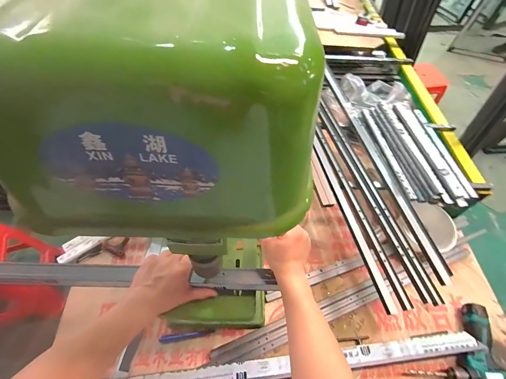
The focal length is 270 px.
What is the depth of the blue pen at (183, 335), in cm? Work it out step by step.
Opposite edges: (158, 340), (214, 331)
Actual span across the view ~ 14.3 cm
Span in the image = sqrt((214 - 158)**2 + (340 - 331)**2) = 57 px
Distance from the camera = focal length * actual span / span in the image = 270 * 14.3 / 57 = 67.7 cm
